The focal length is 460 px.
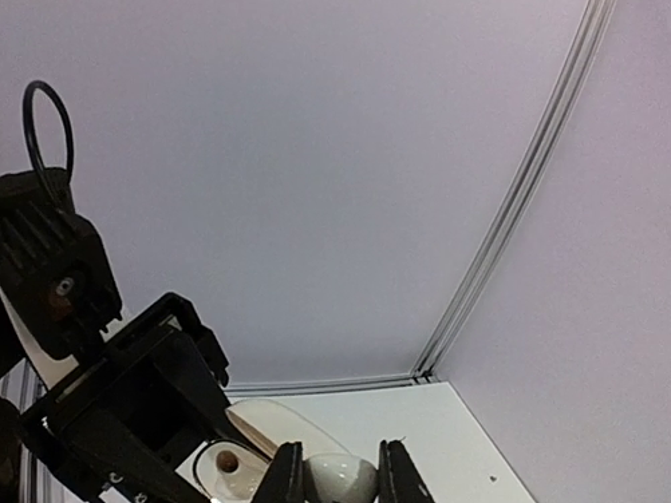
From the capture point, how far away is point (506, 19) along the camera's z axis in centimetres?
57.5

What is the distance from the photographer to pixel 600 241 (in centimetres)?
61.8

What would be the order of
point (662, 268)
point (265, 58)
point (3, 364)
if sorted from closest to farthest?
point (3, 364), point (265, 58), point (662, 268)

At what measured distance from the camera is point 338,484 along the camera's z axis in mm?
86

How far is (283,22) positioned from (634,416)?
0.702 metres

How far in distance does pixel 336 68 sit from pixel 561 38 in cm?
40.3

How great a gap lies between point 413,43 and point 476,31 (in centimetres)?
10.6

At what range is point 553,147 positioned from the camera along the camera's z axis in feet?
2.306

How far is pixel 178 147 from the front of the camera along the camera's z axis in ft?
1.673

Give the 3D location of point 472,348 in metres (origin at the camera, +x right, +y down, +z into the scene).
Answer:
(0.261, 0.188, 0.840)

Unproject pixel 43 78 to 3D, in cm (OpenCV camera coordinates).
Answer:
(-31.8, -18.4, 40.0)

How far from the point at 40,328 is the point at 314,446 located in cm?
9.5

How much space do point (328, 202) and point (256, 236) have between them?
0.110 m

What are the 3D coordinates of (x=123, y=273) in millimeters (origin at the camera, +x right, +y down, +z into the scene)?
(-284, 32, 569)

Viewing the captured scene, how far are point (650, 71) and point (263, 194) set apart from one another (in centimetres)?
60.2

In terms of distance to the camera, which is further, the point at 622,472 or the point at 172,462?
the point at 622,472

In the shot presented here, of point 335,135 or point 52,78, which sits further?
point 335,135

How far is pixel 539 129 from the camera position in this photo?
708 millimetres

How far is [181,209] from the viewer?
554 millimetres

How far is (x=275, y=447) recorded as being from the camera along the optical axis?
5.12 inches

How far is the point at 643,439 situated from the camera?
1.680 ft

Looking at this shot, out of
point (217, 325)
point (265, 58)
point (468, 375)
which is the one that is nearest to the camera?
point (265, 58)

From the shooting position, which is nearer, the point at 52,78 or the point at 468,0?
the point at 52,78
